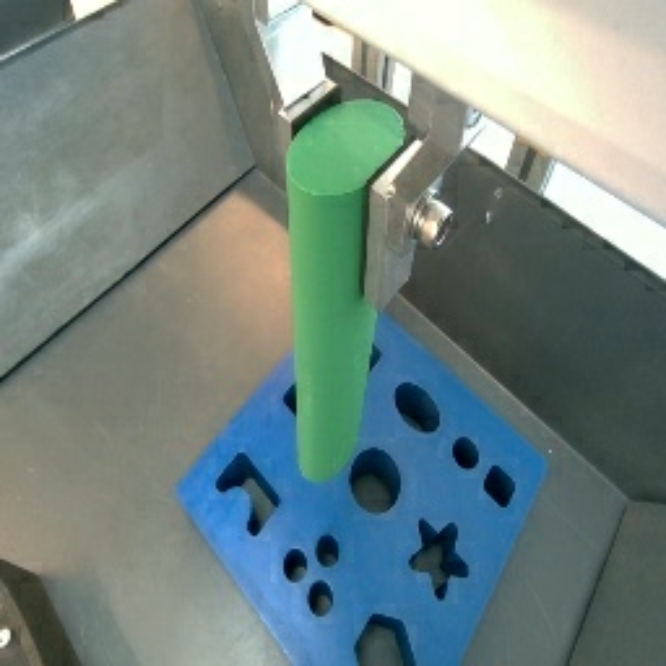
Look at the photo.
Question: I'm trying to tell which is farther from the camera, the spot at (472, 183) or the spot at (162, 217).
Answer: spot at (162, 217)

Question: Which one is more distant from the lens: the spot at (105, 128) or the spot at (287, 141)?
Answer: spot at (105, 128)

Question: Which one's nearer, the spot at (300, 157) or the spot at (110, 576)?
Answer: spot at (300, 157)

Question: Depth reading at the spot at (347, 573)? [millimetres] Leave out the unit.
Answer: 311

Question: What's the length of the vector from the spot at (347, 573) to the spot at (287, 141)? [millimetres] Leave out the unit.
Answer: 263

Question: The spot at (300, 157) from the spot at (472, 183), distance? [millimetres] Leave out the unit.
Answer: 318

